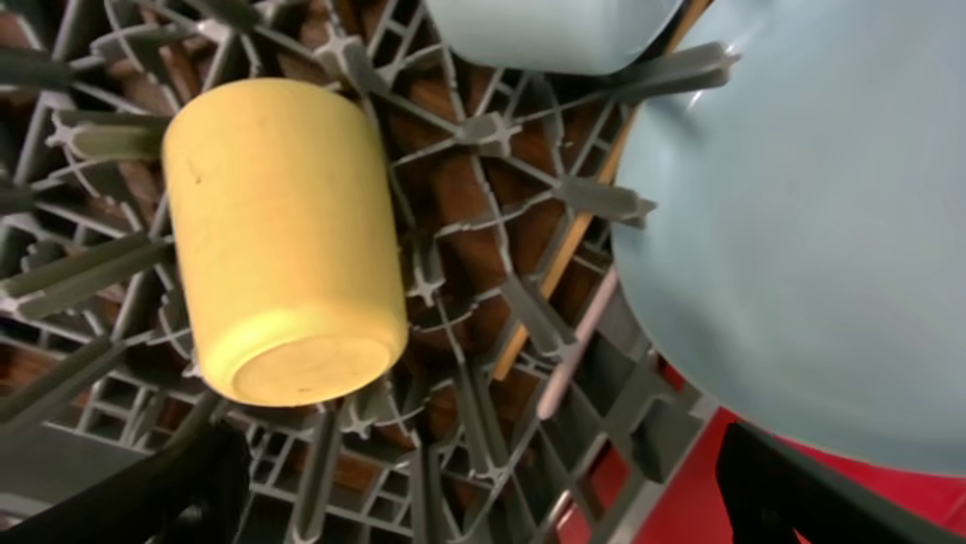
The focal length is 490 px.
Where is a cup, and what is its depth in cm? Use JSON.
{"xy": [289, 244], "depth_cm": 12.6}
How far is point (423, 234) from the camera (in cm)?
21.8
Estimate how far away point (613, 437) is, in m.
0.208
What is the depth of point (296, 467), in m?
0.257
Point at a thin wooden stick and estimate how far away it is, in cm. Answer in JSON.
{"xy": [557, 269], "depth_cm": 22.8}
